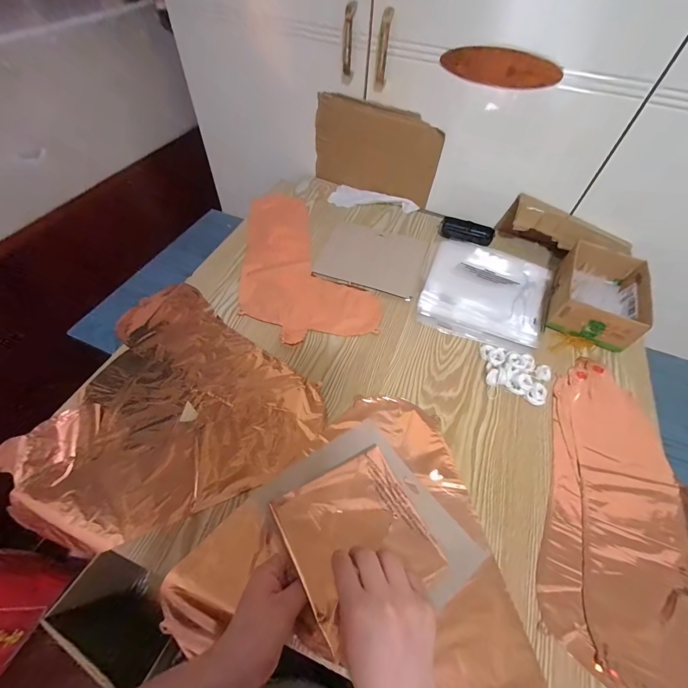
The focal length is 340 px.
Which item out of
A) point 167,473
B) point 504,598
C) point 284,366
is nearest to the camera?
point 504,598

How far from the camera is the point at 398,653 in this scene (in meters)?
0.247

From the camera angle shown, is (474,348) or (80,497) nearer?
(80,497)

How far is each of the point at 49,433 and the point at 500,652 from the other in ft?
1.900

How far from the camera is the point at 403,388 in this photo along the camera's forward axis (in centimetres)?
51.3

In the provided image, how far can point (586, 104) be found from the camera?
0.594 m

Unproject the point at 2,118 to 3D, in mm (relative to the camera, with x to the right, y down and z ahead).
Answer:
(-628, -414, 618)

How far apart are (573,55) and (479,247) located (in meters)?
0.341

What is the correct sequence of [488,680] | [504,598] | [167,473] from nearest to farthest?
[488,680] < [504,598] < [167,473]

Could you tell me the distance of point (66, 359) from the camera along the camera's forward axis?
89.7cm

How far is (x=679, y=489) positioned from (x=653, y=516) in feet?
0.235

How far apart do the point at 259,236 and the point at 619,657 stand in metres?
0.796

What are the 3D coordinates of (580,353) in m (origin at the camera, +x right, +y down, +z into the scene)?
(0.400, 0.016, 0.568)

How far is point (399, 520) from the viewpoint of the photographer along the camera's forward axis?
350mm

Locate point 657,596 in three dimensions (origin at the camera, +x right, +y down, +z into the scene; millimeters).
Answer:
(344, 278, 370)

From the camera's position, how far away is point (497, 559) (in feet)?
1.268

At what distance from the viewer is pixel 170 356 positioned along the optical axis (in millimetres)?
520

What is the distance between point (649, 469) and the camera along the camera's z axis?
0.451 m

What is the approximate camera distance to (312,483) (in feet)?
1.208

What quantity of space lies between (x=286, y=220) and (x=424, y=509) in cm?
61.5

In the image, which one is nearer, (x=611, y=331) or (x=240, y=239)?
(x=611, y=331)

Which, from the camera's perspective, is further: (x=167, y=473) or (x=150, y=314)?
(x=150, y=314)

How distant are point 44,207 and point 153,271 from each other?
1.374 feet
